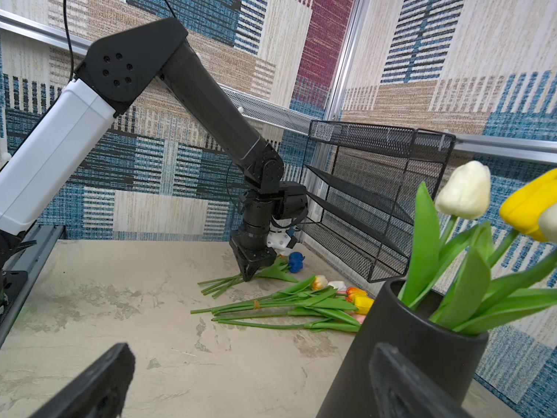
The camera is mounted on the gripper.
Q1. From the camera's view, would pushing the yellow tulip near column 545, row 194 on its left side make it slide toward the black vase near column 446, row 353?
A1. no

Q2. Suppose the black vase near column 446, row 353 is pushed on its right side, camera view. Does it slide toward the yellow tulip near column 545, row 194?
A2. no

